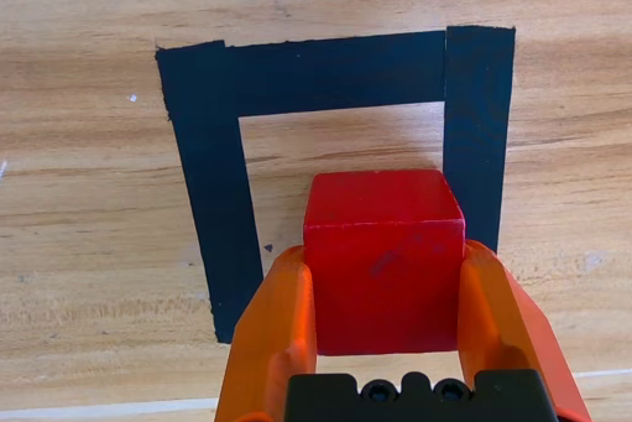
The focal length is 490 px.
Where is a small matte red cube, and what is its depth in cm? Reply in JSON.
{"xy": [382, 229], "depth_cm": 12.0}
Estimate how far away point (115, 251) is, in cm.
16.4
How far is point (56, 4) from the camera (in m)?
0.132
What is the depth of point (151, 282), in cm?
17.0
